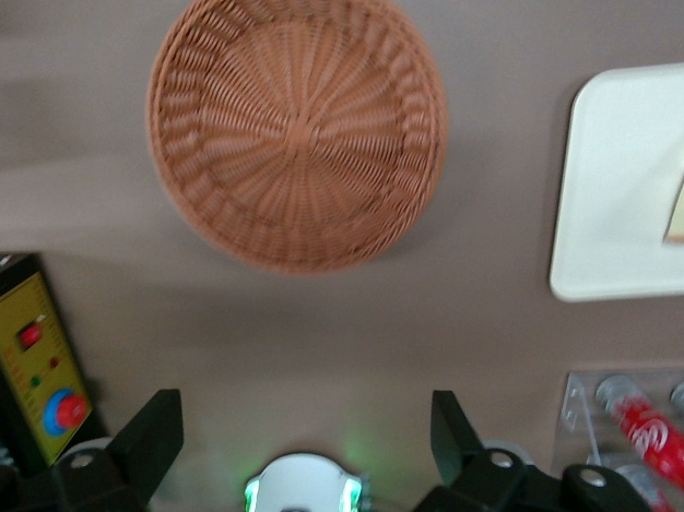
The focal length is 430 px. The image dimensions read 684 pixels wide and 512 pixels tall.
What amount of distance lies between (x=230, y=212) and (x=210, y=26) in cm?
18.6

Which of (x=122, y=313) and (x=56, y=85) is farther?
(x=122, y=313)

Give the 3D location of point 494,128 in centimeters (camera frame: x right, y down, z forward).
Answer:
(16.6, -13.9, 46.1)

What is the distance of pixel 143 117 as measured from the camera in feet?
1.514

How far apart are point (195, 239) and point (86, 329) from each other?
8.48 inches

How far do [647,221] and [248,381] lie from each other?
1.824 feet

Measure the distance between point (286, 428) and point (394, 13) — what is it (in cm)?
56.7

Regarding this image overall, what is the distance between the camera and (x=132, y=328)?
0.575 m

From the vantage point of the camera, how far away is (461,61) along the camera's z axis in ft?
1.426

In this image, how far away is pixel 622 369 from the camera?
591 millimetres

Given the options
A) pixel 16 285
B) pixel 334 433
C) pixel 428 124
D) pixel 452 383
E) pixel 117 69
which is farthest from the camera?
pixel 334 433

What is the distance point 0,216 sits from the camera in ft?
1.673

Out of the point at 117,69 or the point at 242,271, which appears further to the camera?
the point at 242,271

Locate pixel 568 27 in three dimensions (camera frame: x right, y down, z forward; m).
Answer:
(0.225, -0.227, 0.421)

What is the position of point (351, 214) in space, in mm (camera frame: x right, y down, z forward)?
(11, -48, 489)

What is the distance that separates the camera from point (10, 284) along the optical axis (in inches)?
18.87

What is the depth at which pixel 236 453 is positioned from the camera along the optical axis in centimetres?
67.2

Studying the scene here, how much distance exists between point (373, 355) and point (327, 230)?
0.202 metres

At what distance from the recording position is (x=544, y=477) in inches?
4.13

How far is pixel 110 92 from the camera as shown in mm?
451

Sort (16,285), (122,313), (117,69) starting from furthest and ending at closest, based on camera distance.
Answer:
(122,313) > (16,285) > (117,69)

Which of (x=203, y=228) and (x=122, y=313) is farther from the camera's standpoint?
(x=122, y=313)

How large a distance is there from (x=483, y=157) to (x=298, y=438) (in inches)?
19.25
